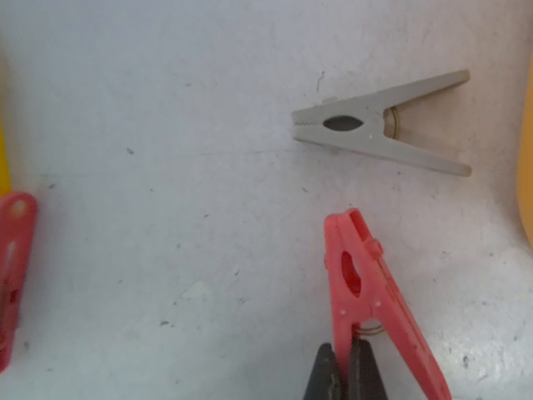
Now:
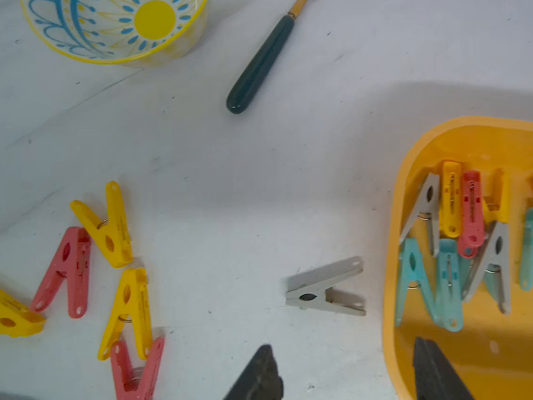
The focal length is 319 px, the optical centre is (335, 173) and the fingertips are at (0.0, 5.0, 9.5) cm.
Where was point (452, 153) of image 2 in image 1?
out of view
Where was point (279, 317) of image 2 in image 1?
[278, 172]
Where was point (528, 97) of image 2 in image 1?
out of view
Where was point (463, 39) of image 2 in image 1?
out of view
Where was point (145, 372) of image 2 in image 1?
out of view
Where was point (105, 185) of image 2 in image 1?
out of view
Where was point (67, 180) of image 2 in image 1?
out of view
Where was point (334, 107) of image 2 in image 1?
out of view
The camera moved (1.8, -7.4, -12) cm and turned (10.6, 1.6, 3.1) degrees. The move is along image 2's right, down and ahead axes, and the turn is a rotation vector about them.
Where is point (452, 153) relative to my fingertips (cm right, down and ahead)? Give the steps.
Match in image 1: out of view, so can't triangulate
Depth ≈ 22.1 cm
Right of the camera = (x - centre x) · depth / focal length = (452 - 335) · 22.1 / 319 = 8.1 cm
Down from the camera = (y - centre y) · depth / focal length = (153 - 173) · 22.1 / 319 = -1.4 cm
From the fingertips = (right, down, depth) - fingertips = (8.1, -1.4, 22.1) - (0.0, 5.0, 9.5) = (8.1, -6.4, 12.6) cm
Would the fingertips close on that exact spot? no
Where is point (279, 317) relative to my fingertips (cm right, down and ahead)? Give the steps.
Match in image 1: (278, 172)
Lens distortion: small, but non-square pixels can throw off triangulation
Depth ≈ 22.1 cm
Right of the camera ≈ -3.9 cm
Down from the camera ≈ 9.3 cm
From the fingertips = (right, down, depth) - fingertips = (-3.9, 9.3, 22.1) - (0.0, 5.0, 9.5) = (-3.9, 4.3, 12.6) cm
Would the fingertips close on that exact spot? no
